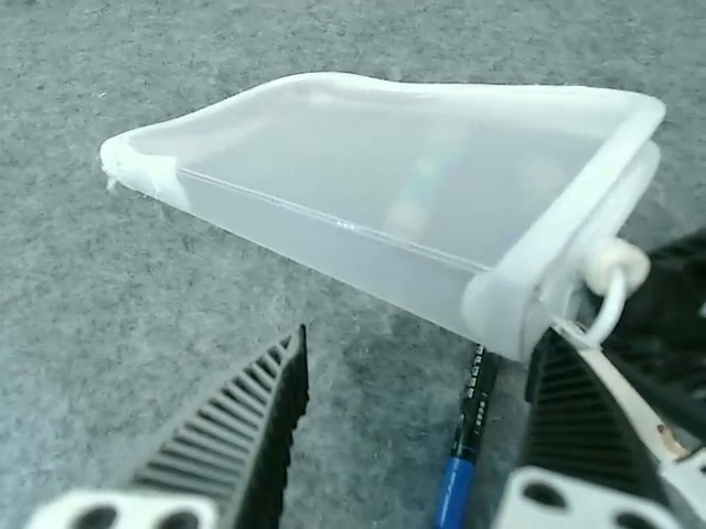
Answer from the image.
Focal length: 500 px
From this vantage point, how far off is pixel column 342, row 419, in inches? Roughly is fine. The camera sees pixel column 342, row 419 at a depth of 8 inches.
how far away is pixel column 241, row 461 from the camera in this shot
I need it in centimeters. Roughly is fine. Pixel column 241, row 461 has a depth from the camera of 8 centimeters.
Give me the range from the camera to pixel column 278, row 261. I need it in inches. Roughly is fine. From the lens, pixel column 278, row 261 is about 10 inches away.
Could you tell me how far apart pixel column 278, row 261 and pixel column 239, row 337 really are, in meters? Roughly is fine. distance from pixel column 278, row 261 to pixel column 239, row 337 is roughly 0.04 meters
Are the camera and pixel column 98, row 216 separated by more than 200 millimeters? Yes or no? yes
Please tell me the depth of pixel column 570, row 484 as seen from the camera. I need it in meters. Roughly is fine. Pixel column 570, row 484 appears at a camera distance of 0.07 meters.
